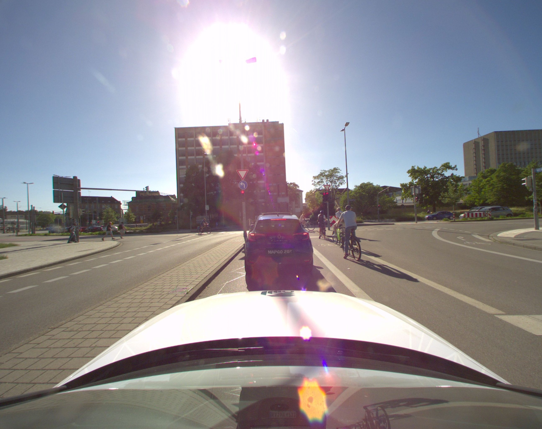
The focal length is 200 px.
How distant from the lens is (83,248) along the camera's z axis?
1321 centimetres

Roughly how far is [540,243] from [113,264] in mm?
16571

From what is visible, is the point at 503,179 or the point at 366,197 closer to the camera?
the point at 366,197

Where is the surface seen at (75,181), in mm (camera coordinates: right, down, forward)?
(-18880, -2996, 19227)

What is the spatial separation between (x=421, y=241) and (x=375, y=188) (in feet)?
112

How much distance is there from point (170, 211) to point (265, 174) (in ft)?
127

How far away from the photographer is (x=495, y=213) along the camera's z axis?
25394mm

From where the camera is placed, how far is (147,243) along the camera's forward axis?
579 inches

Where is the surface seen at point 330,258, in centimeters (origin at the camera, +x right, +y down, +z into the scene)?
(194, 154, 704)

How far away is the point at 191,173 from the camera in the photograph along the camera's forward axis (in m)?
50.8

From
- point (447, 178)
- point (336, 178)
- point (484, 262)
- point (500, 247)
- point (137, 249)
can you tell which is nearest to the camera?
point (484, 262)

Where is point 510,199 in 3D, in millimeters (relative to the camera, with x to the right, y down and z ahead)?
(51990, -3081, 44819)

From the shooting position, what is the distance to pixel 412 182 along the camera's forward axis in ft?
153

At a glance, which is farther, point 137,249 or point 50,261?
point 137,249

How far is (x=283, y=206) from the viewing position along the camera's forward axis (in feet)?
227

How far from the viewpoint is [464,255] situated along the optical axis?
6.94 meters

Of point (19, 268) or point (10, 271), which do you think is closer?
point (10, 271)

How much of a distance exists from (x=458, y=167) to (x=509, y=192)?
14.4 m

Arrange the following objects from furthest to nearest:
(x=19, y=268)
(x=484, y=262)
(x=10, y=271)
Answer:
(x=19, y=268), (x=10, y=271), (x=484, y=262)

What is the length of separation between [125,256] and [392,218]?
151 ft

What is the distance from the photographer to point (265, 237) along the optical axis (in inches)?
196

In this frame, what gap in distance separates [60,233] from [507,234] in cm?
6929

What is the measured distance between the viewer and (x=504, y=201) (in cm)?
4585
